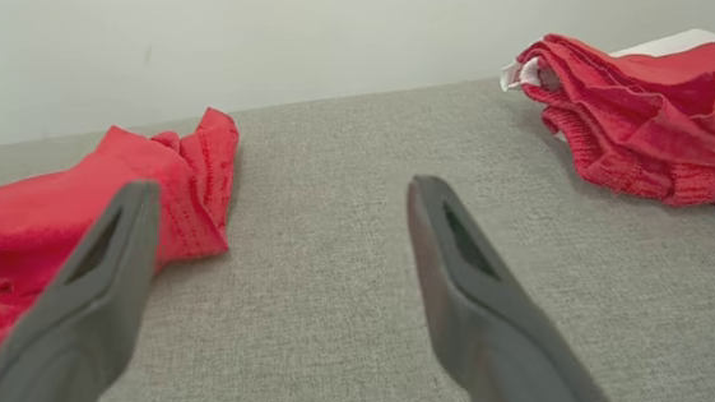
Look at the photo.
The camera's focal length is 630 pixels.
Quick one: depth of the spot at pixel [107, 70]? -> 56.4cm
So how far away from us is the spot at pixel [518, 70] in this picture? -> 36.3cm
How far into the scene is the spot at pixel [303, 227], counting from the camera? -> 29.2cm
